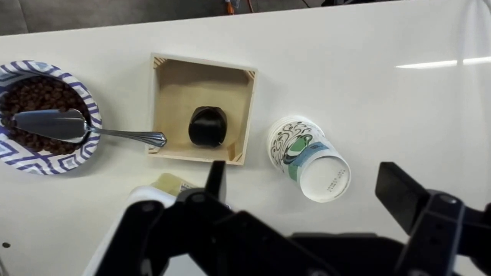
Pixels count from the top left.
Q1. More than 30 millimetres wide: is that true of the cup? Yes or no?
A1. yes

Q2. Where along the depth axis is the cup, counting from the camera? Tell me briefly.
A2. I'd estimate 318 millimetres.

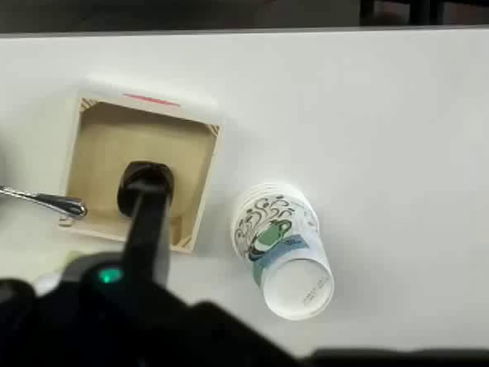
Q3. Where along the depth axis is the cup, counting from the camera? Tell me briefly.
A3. I'd estimate 515 millimetres.

